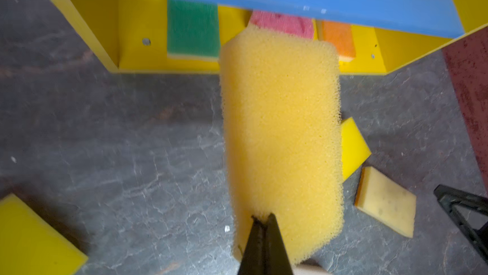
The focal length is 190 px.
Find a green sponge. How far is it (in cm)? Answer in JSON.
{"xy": [191, 18], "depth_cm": 26.2}
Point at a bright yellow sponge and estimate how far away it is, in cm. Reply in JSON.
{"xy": [37, 259], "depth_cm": 16.1}
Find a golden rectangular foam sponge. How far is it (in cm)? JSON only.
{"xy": [278, 70], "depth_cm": 10.1}
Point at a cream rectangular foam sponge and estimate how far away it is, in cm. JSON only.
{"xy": [384, 200], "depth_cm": 32.4}
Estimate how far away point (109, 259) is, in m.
0.202
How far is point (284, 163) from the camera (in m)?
0.100
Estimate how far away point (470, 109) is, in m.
0.545
